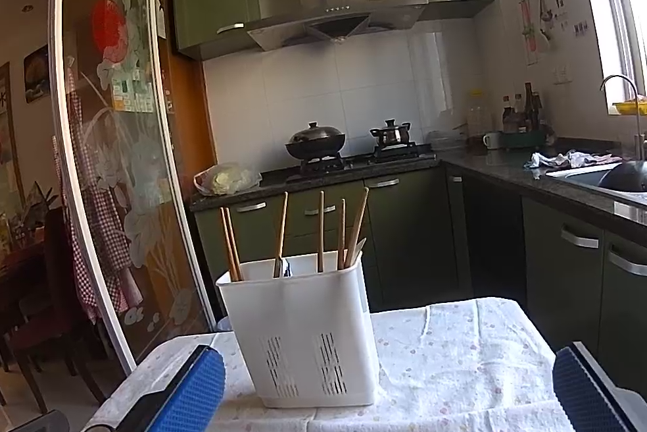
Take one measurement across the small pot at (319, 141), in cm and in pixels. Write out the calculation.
Real span ≈ 26.1 cm
Edge pixels: (291, 137), (339, 149)
Span in the image = sqrt((339 - 291)^2 + (149 - 137)^2) = 49 px
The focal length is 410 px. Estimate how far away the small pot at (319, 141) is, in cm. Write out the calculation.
Distance from the camera = focal length * real span / span in the image = 410 * 26.1 / 49 = 218.4 cm
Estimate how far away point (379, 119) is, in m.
2.410
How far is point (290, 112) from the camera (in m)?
2.346
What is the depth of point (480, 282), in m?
1.702
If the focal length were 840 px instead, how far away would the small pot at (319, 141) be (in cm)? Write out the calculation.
Distance from the camera = focal length * real span / span in the image = 840 * 26.1 / 49 = 447.4 cm
